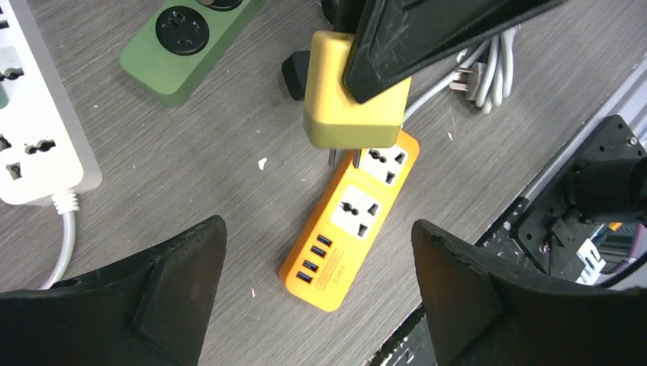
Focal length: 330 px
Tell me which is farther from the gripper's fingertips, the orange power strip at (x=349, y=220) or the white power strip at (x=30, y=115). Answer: white power strip
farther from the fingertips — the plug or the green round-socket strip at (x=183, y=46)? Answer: green round-socket strip
